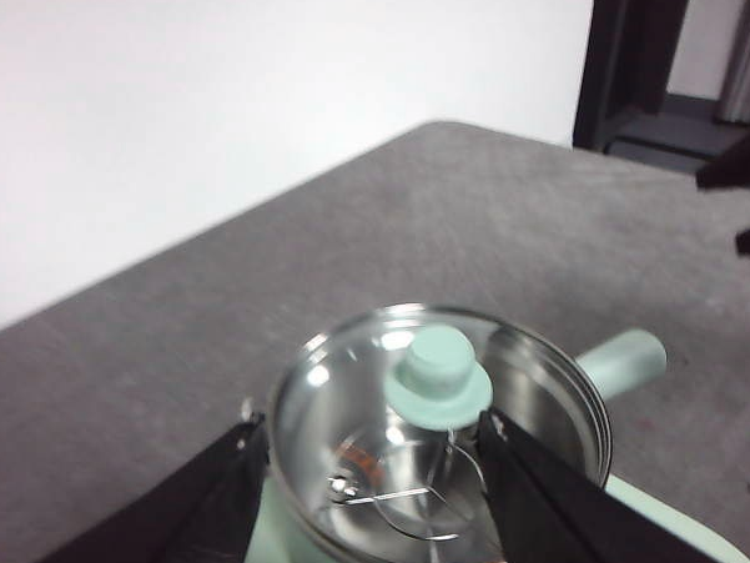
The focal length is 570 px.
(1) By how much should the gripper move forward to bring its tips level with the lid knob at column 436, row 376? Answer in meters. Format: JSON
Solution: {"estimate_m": 0.100}
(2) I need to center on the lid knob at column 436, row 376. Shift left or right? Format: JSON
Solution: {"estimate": "right"}
